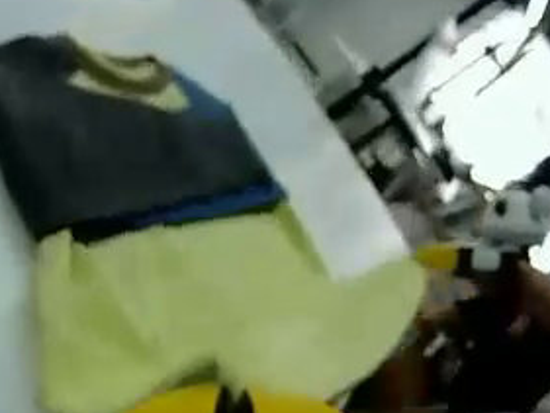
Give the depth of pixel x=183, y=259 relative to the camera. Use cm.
I'd say 29.6 centimeters.
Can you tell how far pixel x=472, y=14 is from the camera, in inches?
Maybe 36.9 inches.
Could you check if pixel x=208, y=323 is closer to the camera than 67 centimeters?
Yep
